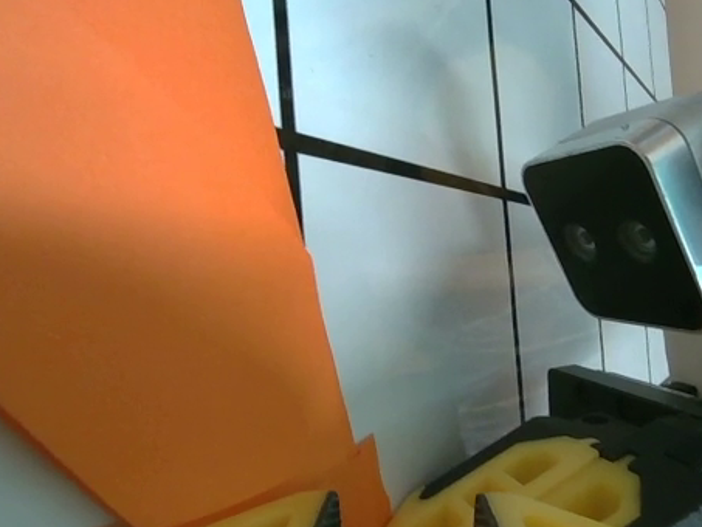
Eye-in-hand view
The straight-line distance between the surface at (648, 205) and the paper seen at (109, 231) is ninety millimetres.
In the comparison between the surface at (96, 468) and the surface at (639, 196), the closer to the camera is the surface at (96, 468).
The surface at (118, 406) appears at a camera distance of eighty-four millimetres.
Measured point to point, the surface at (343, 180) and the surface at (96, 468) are seventy-two millimetres apart.
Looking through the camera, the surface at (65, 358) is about seventy-nine millimetres away.
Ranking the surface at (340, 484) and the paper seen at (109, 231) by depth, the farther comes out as the surface at (340, 484).
